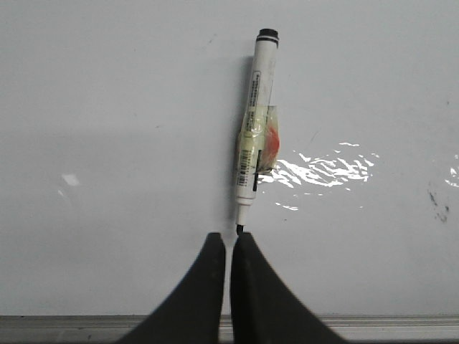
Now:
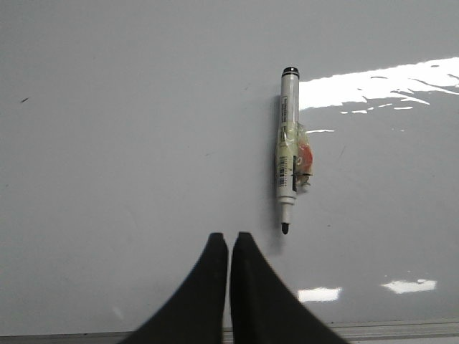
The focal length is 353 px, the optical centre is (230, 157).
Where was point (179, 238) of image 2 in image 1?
[123, 224]
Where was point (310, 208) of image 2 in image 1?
[269, 200]
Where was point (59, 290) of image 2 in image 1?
out of view
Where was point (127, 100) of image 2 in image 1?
[52, 40]
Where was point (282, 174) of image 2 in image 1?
[243, 171]
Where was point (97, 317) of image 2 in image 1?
[35, 300]
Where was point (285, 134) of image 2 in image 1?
[252, 123]
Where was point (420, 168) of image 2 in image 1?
[390, 164]
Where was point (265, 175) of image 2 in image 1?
[223, 158]
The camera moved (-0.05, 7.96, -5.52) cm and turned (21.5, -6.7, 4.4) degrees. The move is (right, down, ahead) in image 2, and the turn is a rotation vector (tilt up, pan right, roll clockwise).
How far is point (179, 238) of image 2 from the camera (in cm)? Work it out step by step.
Same point in image 1: (123, 224)
Lens distortion: small
With the camera's turn undone = (123, 224) rotated by (-21.5, 6.7, -4.4) degrees = (165, 383)
Parallax in y = 383 - 238 = 145 px
Pixels from centre = 383 - 157 = 226 px
Depth = (focal length × move down - pixels from centre × move ahead) / parallax = (353 × 7.96 - 226 × (-5.52)) / 145 = (2809.88 - (-1247.52)) / 145 = 4057.4 / 145 = 28.0 cm
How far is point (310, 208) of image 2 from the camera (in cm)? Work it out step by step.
Same point in image 1: (269, 200)
Lens distortion: small
With the camera's turn undone = (269, 200) rotated by (-21.5, 6.7, -4.4) degrees = (329, 345)
Parallax in y = 345 - 208 = 137 px
Pixels from centre = 345 - 157 = 188 px
Depth = (focal length × move down - pixels from centre × move ahead) / parallax = (353 × 7.96 - 188 × (-5.52)) / 137 = (2809.88 - (-1037.76)) / 137 = 3847.64 / 137 = 28.1 cm
